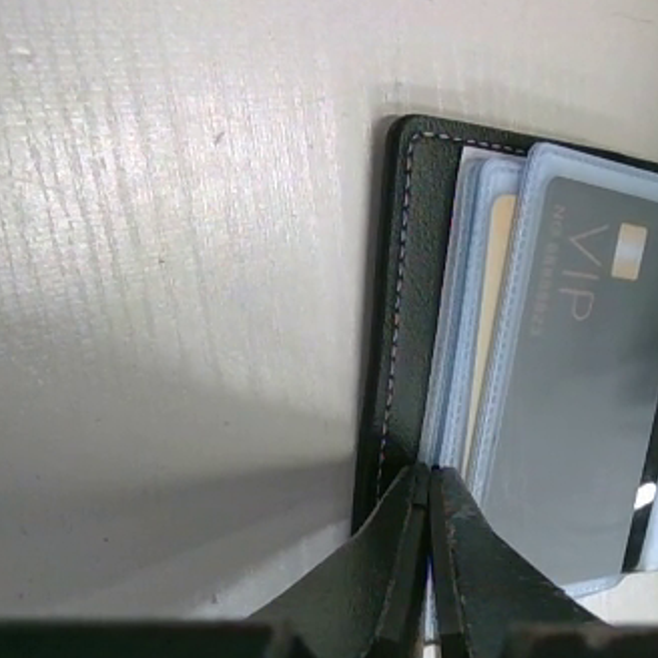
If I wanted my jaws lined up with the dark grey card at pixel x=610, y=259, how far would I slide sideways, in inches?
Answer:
right: 1.5 in
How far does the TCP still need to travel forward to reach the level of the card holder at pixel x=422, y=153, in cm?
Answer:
3.4 cm
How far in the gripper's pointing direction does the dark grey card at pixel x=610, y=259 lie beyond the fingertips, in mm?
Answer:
41 mm
